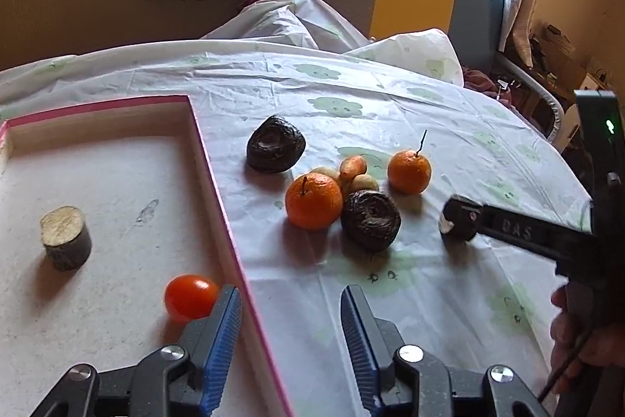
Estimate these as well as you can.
[request] Does the orange @ (312, 196) measure less than 5.6 centimetres from side to side?
(A) No
(B) Yes
[reply] B
[request] What's the distance from my viewpoint to the tomato @ (190, 296)?
(A) 14.2 centimetres
(B) 6.7 centimetres
[reply] A
